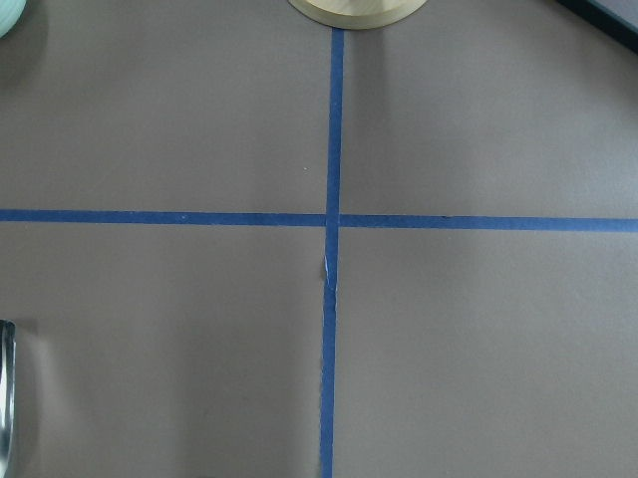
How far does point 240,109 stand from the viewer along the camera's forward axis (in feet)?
1.223

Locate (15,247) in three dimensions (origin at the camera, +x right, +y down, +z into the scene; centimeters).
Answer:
(-24.6, 0.8, 37.2)

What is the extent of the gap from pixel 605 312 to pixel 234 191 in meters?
0.297

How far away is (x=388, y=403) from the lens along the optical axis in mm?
346

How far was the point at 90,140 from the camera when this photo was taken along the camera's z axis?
1.235ft

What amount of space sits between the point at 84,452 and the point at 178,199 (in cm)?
20.9

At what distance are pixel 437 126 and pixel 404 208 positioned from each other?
70 millimetres

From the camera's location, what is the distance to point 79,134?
37.7cm

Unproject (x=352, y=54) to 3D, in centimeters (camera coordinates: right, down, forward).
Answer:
(2.6, -14.8, 37.3)

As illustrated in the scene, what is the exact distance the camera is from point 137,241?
36.7 centimetres

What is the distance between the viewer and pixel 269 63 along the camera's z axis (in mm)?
375

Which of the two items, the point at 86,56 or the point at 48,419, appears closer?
the point at 48,419

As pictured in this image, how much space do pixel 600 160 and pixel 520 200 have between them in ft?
0.227

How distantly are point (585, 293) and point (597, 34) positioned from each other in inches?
8.09

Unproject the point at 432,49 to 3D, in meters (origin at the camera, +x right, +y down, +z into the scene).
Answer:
(0.090, -0.151, 0.370)

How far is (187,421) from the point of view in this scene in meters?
0.352

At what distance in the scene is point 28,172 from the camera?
0.377 metres

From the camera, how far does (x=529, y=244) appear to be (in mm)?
352

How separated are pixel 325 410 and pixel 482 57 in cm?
30.3

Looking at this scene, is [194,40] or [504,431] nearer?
[504,431]
